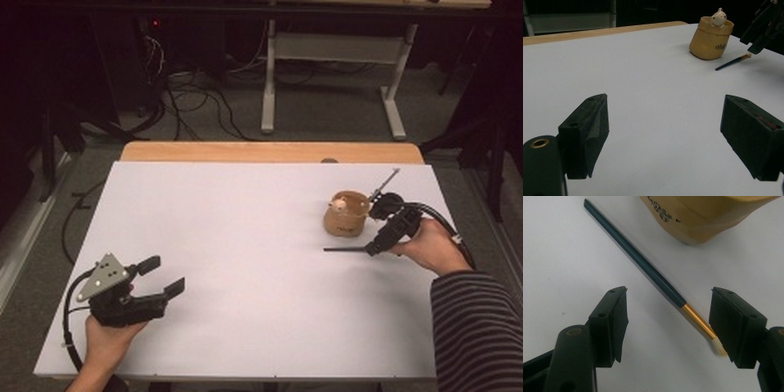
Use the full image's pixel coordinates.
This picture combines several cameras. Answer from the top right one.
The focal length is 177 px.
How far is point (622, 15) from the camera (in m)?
1.718
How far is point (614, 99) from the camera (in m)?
0.253
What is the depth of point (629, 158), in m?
0.182
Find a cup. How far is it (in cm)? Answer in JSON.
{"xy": [711, 37], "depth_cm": 37.0}
